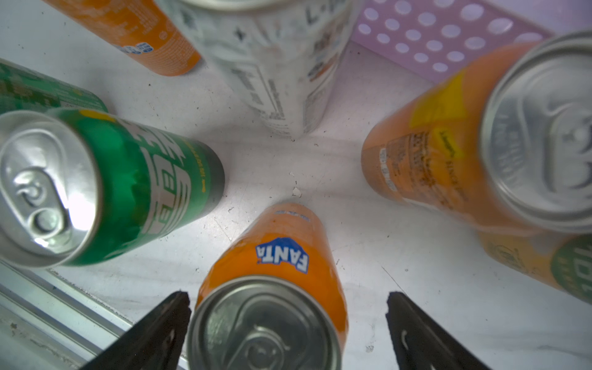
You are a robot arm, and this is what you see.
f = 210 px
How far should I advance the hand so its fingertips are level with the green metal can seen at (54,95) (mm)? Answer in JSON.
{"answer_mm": 92}
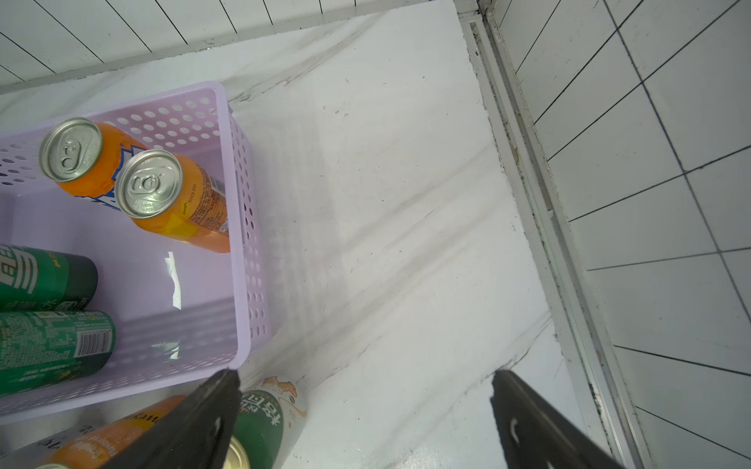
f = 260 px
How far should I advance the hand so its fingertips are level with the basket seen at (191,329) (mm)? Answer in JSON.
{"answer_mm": 150}
